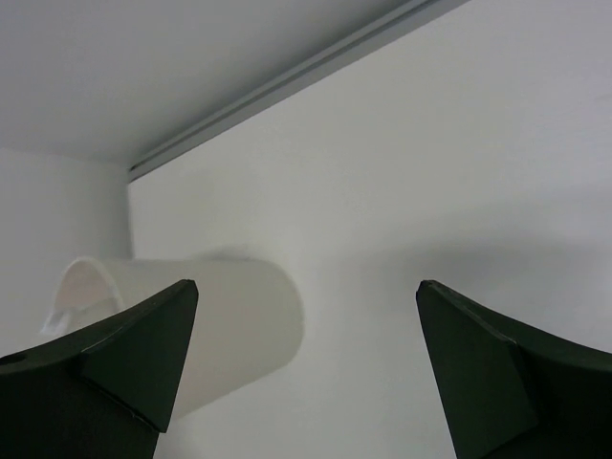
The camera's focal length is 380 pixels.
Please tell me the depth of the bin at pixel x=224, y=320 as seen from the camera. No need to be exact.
39 cm.
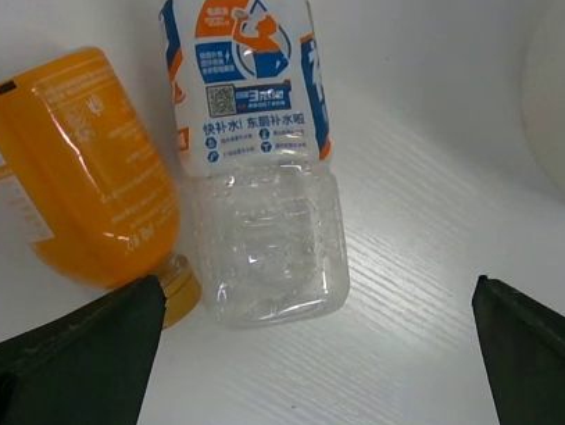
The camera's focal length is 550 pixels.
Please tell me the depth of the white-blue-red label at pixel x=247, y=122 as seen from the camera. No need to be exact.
22 cm.
